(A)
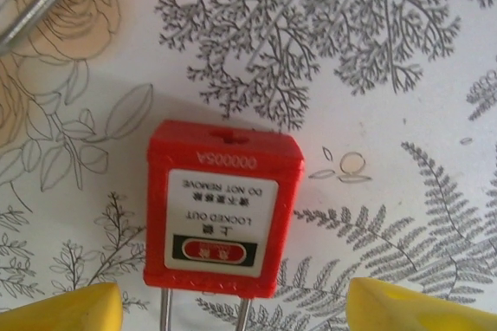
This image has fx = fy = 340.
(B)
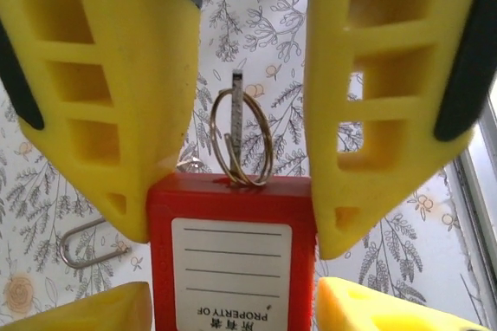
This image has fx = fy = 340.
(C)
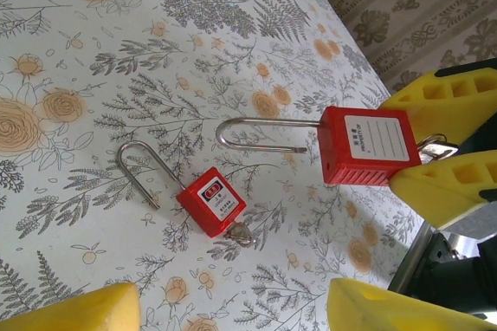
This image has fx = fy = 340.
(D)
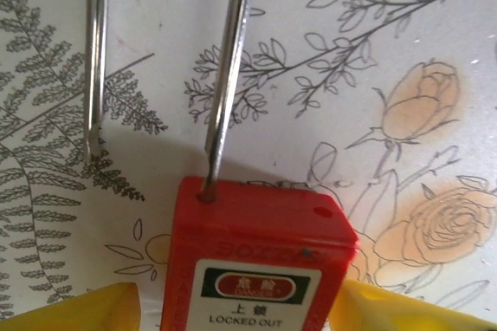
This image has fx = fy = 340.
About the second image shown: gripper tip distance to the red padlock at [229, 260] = 2.4 centimeters
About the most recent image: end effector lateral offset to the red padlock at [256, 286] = 0.4 centimeters to the right
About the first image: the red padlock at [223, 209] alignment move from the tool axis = 0.3 centimeters to the left, then 2.5 centimeters up
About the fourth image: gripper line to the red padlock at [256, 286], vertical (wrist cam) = 1.9 centimeters up
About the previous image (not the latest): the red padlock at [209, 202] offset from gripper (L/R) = 1.7 centimeters to the left
